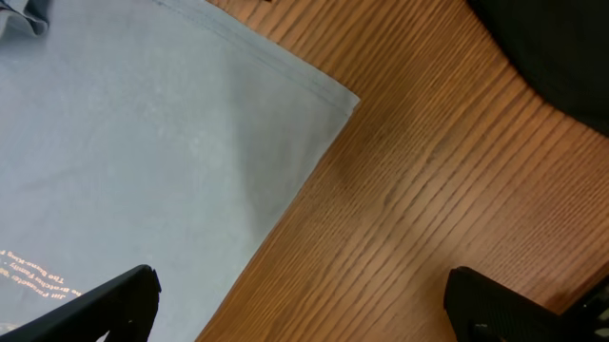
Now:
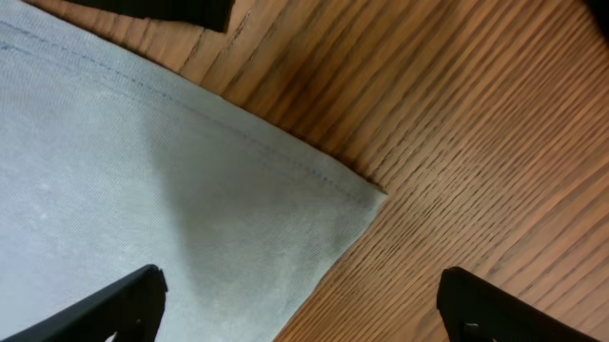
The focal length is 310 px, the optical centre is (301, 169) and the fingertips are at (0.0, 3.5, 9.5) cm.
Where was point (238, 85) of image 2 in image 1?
[276, 32]
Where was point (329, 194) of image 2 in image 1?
[325, 98]
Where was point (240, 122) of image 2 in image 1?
[276, 51]
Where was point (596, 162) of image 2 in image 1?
[482, 85]
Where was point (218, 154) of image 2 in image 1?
[262, 71]
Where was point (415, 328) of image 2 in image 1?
[382, 203]
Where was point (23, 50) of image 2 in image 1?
[167, 6]
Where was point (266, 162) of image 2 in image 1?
[290, 76]
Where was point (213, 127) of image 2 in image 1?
[261, 54]
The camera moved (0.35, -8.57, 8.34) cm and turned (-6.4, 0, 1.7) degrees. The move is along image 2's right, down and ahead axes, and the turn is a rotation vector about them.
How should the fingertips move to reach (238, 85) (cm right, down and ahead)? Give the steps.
Match in image 1: (276, 32)
Lens distortion: small
Without the rotation = (276, 32) rotated by (6.4, 0, -1.7) degrees = (270, -11)
Shift in y = -11 - 85 = -96 px
Pixels from centre = -11 - 169 = -180 px
Depth = (focal length * move down - pixels from centre * move ahead) / shift = (310 * (-8.57) - (-180) * 8.34) / (-96) = (-2656.7 - (-1501.2)) / (-96) = -1155.5 / (-96) = 12.0 cm
Right of the camera = (x - centre x) * depth / focal length = (238 - 301) * 12.0 / 310 = -2.4 cm
Down from the camera = (y - centre y) * depth / focal length = (85 - 169) * 12.0 / 310 = -3.3 cm
From the fingertips = (right, down, depth) - fingertips = (-2.4, -3.3, 12.0) - (0.0, 3.5, 9.5) = (-2.4, -6.8, 2.5) cm
Between the fingers? no
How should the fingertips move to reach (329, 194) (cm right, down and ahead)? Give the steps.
Match in image 1: (325, 98)
Lens distortion: small
Without the rotation = (325, 98) rotated by (6.4, 0, -1.7) degrees = (323, 60)
Shift in y = 60 - 194 = -134 px
Pixels from centre = 60 - 169 = -109 px
Depth = (focal length * move down - pixels from centre * move ahead) / shift = (310 * (-8.57) - (-109) * 8.34) / (-134) = (-2656.7 - (-909.06)) / (-134) = -1747.64 / (-134) = 13.0 cm
Right of the camera = (x - centre x) * depth / focal length = (329 - 301) * 13.0 / 310 = 1.2 cm
Down from the camera = (y - centre y) * depth / focal length = (194 - 169) * 13.0 / 310 = 1.0 cm
From the fingertips = (right, down, depth) - fingertips = (1.2, 1.0, 13.0) - (0.0, 3.5, 9.5) = (1.2, -2.5, 3.5) cm
Between the fingers? no
